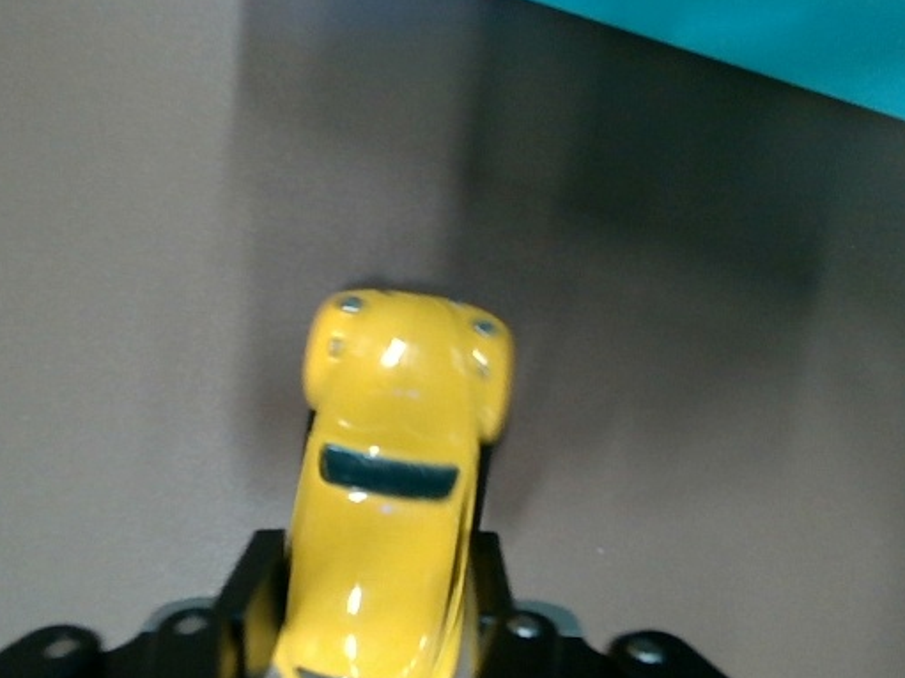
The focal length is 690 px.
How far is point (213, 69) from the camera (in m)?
0.173
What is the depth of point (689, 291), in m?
0.173
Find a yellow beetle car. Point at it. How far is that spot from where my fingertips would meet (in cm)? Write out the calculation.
Where the fingertips would meet: at (378, 570), depth ≈ 16.4 cm
Yellow beetle car: at (406, 379), depth ≈ 14.8 cm
Forward = object depth − fingertip depth = 14.8 − 16.4 = -1.6 cm
Right of the fingertips ≈ 0.7 cm
Down from the fingertips ≈ -4.7 cm
Total distance = √(forward² + right² + down²) = √((-1.6)² + 0.7² + (-4.7)²) = 5.0 cm
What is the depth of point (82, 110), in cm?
17.5
